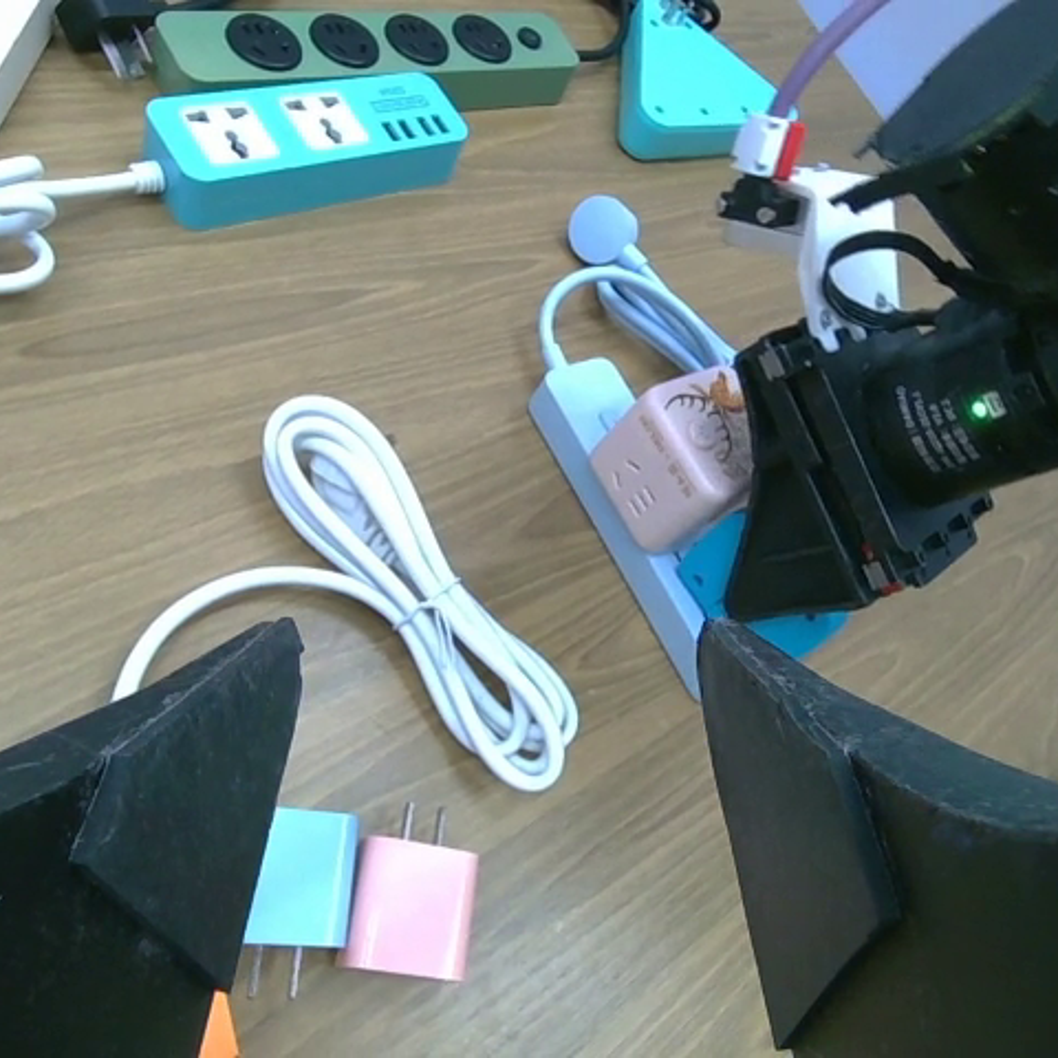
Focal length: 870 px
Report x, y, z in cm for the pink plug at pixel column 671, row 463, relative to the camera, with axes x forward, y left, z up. (34.8, -5.6, 3.1)
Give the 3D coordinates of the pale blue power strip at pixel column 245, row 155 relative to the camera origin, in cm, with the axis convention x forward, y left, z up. (38.9, 13.0, 17.5)
